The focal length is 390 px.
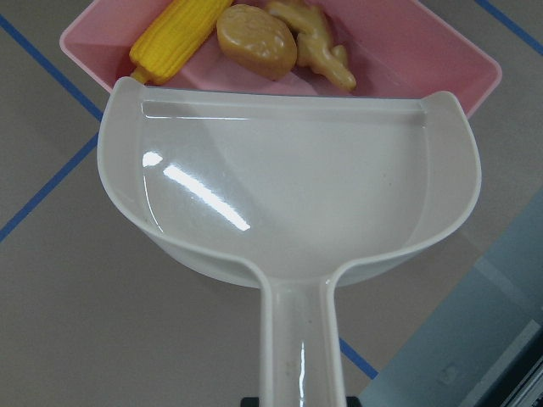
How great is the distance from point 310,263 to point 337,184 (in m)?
0.053

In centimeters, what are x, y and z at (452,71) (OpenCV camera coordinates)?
(17.7, -13.1, 38.6)

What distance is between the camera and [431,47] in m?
0.381

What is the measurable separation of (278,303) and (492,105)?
411 mm

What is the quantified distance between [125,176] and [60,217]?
27.4 cm

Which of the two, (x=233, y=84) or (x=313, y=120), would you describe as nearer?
(x=313, y=120)

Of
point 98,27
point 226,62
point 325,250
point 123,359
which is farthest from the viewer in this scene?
point 226,62

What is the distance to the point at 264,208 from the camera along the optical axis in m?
0.235

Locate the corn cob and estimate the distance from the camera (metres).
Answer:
[181, 36], 0.422 metres

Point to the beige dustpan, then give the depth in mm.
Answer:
[288, 194], 238 mm

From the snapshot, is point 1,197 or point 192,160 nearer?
point 192,160

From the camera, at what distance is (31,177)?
0.444m

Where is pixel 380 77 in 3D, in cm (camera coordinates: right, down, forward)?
(12.2, -14.4, 44.4)

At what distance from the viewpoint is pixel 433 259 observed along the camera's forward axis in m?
0.424

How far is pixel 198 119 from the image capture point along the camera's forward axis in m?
0.251

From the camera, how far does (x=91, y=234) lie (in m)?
0.435

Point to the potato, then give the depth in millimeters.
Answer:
[255,41], 398 millimeters

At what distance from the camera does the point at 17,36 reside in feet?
1.518

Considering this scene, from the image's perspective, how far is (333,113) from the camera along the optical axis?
0.835 feet

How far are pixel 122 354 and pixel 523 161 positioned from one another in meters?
0.483
